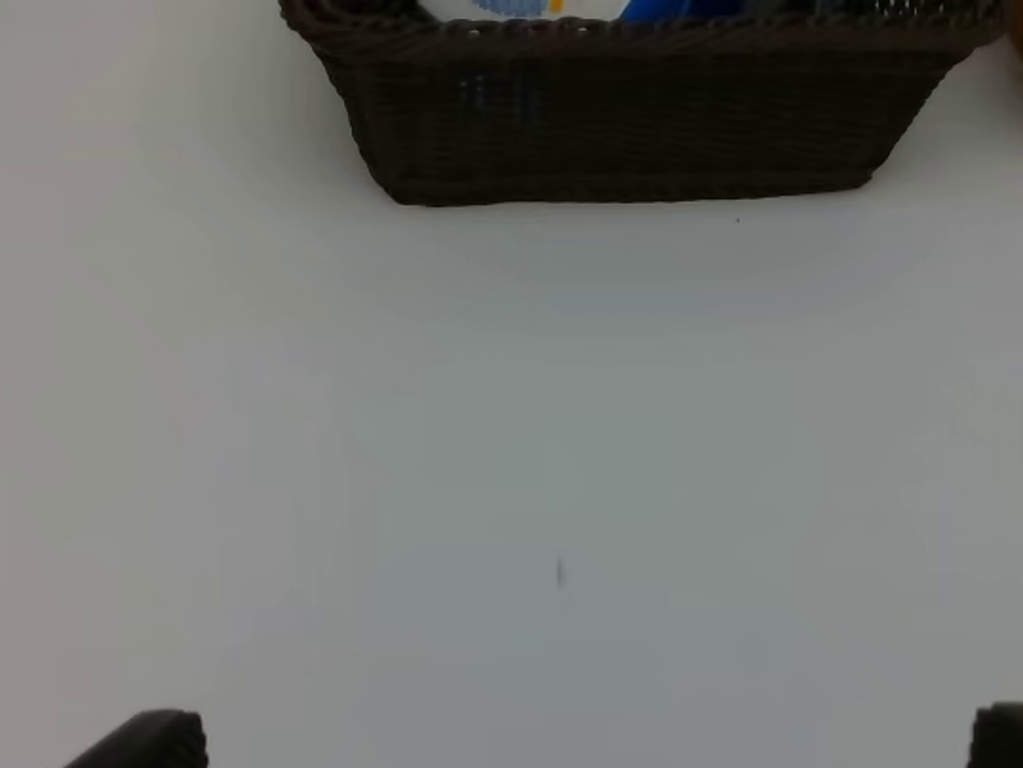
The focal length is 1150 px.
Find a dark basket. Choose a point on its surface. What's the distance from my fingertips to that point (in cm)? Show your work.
Where the fingertips would meet: at (589, 745), depth ≈ 12.4 cm
Dark basket: at (624, 124), depth ≈ 50.0 cm
Ahead = object depth − fingertip depth = 50.0 − 12.4 = 37.6 cm
Right of the fingertips ≈ 2.6 cm
Down from the fingertips ≈ -17.7 cm
Total distance = √(ahead² + right² + down²) = √(37.6² + 2.6² + (-17.7)²) = 41.6 cm
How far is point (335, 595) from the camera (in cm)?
41.5
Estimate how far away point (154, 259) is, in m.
0.506
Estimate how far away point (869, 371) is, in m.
0.496
